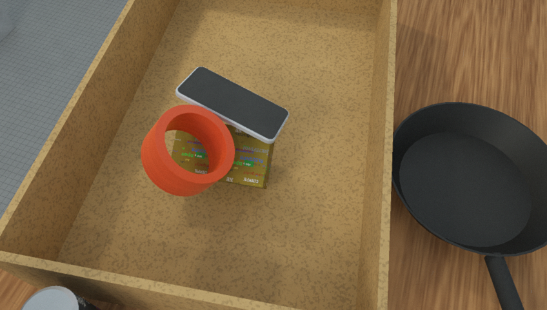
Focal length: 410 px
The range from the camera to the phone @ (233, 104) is 21 inches.
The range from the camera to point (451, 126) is 25 inches.
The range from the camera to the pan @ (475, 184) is 23 inches.
